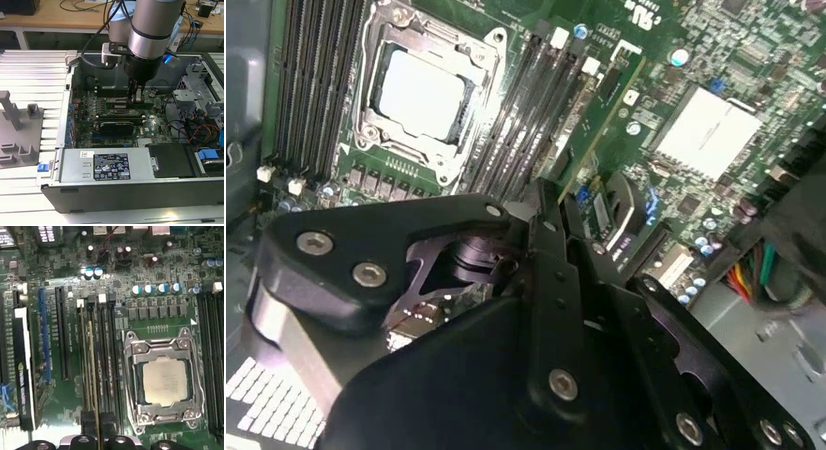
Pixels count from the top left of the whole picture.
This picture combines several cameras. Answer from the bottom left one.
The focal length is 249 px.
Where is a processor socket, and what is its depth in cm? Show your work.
Location: (164, 384)
Edge pixels: (158, 339), (168, 422)
Apparent size = √((168 − 158)² + (422 − 339)²) = 84 px
True size ≈ 8.3 cm
Distance = focal length × true size ÷ apparent size = 249 × 8.3 ÷ 84 = 24.6 cm
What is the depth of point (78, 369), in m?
0.246
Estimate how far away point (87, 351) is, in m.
0.242
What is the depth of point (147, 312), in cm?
25.1
